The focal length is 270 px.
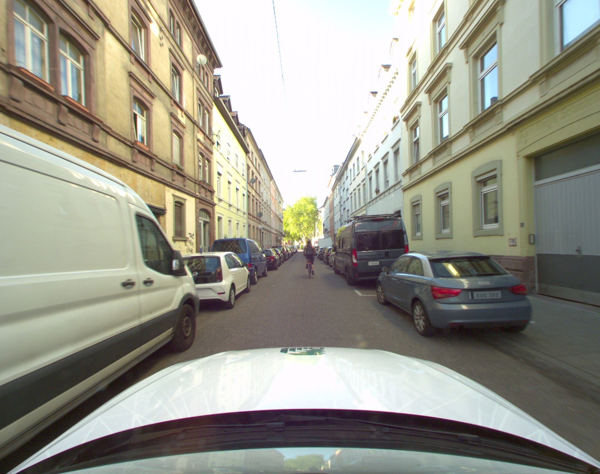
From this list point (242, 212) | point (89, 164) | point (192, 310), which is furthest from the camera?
point (242, 212)

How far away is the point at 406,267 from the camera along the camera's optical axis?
558 centimetres

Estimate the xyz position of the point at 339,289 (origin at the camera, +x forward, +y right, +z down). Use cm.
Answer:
(933, 137, 180)

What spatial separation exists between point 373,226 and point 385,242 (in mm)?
663

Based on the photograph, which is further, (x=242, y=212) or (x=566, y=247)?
(x=242, y=212)

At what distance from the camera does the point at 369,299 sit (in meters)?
7.69

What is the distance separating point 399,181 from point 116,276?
626 inches

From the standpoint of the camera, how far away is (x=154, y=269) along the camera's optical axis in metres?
3.55

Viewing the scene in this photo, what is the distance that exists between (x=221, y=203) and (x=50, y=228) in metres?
19.3

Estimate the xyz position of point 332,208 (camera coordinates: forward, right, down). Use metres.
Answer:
(54.14, 6.51, -5.61)

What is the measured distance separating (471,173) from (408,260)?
18.7ft

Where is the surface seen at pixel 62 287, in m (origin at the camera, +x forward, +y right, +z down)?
(2.01, -1.78, 0.37)

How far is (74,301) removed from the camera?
2105 mm

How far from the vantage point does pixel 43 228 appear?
6.37ft

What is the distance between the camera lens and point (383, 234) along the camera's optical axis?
31.1 ft

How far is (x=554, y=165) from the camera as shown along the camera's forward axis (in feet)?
21.7

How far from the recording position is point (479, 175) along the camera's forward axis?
8.79 meters

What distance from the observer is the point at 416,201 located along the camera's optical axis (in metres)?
13.8

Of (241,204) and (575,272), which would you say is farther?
(241,204)

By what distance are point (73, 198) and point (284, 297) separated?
6269 millimetres

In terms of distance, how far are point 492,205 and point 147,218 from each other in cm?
1003

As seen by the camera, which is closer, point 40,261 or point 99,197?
point 40,261

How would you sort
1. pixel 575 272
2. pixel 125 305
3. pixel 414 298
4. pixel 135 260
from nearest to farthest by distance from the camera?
pixel 125 305 → pixel 135 260 → pixel 414 298 → pixel 575 272
